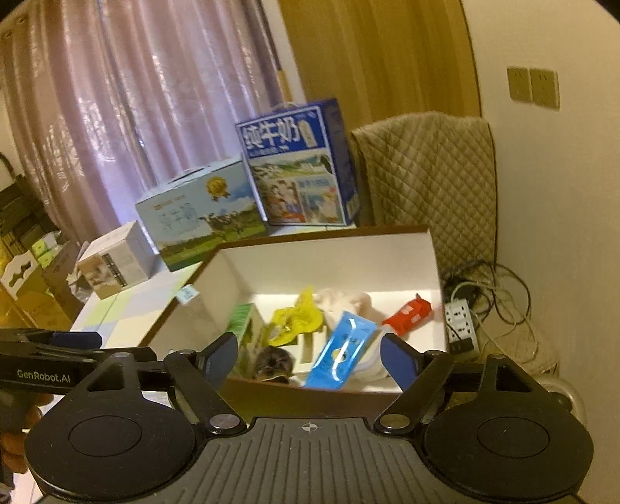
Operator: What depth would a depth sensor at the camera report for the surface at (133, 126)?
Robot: approx. 1255 mm
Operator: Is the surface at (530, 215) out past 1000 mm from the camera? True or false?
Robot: false
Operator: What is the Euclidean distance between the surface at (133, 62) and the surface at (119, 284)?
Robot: approx. 1303 mm
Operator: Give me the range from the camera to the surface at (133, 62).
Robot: approx. 1061 mm
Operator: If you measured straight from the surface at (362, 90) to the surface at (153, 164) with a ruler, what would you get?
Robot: approx. 1292 mm
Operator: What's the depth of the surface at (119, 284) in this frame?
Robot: approx. 673 mm
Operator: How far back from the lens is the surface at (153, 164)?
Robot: approx. 1404 mm
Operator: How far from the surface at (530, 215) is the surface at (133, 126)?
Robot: approx. 1818 mm
